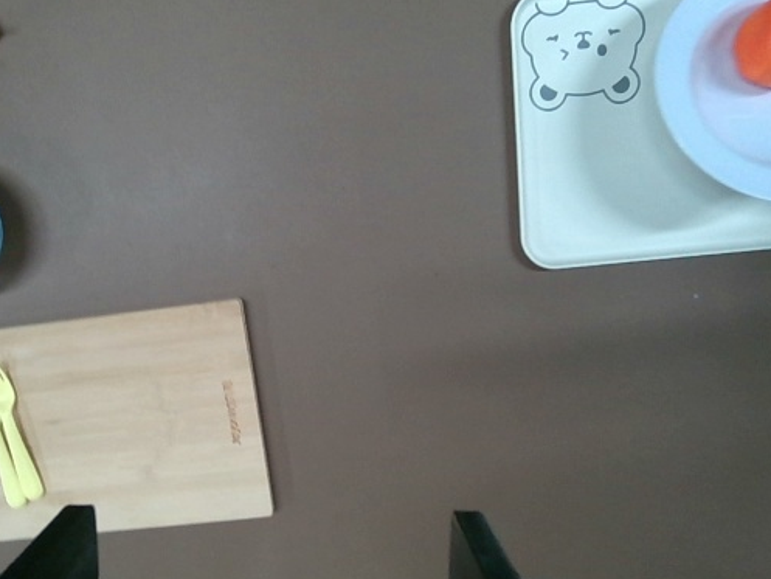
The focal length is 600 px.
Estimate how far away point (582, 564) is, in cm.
65.7
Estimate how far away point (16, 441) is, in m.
0.645
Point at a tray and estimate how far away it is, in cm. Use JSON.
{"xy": [608, 190], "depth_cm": 59.0}
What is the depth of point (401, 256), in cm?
61.4
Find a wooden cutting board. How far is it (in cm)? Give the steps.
Position in the image: (140, 422)
Edges: (93, 318), (119, 529)
Size in pixels = sqrt((119 - 93)**2 + (529 - 318)**2) = 213 px
True size ~ 23.7 cm
Distance = focal length * true size / size in pixels = 600 * 23.7 / 213 = 66.8 cm
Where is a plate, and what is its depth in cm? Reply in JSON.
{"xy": [736, 128], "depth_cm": 57.3}
